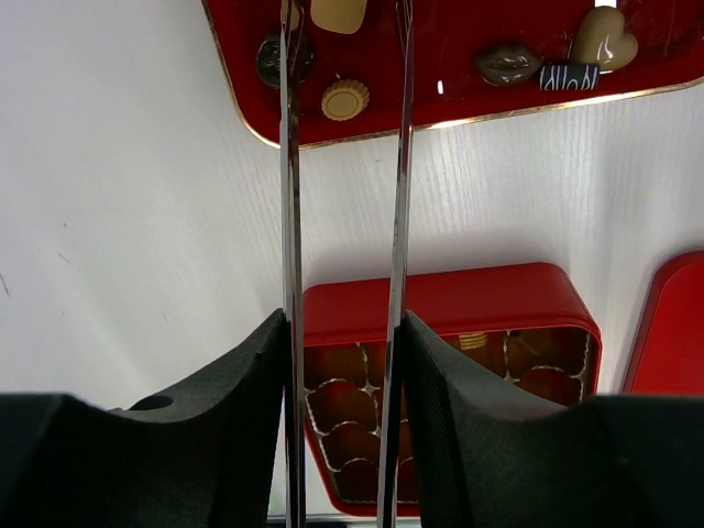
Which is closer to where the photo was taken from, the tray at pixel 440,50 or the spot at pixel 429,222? The tray at pixel 440,50.
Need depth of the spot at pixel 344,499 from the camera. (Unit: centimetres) Around 34.2 cm.
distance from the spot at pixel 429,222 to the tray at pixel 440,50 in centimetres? Around 9.6 cm.
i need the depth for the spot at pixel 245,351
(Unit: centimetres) Around 10.3 cm.
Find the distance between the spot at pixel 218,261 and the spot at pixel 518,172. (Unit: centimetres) Around 20.0 cm.
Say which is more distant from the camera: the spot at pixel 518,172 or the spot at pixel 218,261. The spot at pixel 218,261.
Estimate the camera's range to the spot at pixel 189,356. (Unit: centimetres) Around 34.9 cm.
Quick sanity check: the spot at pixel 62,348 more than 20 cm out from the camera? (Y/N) Y.
